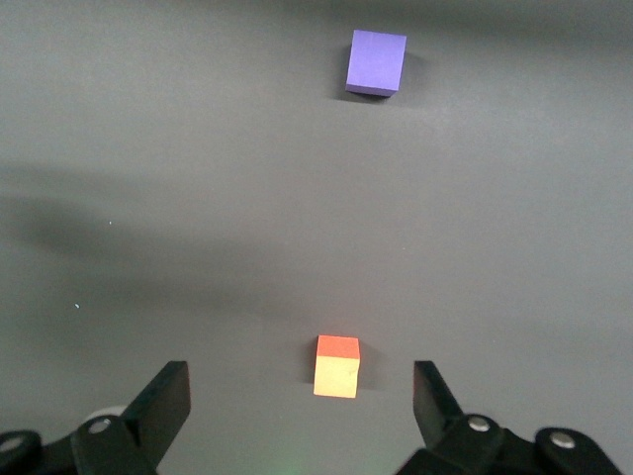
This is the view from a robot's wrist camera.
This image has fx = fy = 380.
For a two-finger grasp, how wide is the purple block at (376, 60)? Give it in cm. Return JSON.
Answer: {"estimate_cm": 6.1}
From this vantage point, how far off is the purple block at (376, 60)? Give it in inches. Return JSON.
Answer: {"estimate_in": 17.3}
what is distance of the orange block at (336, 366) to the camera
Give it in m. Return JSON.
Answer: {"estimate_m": 0.532}
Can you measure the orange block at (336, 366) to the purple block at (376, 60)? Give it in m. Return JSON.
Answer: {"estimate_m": 0.396}
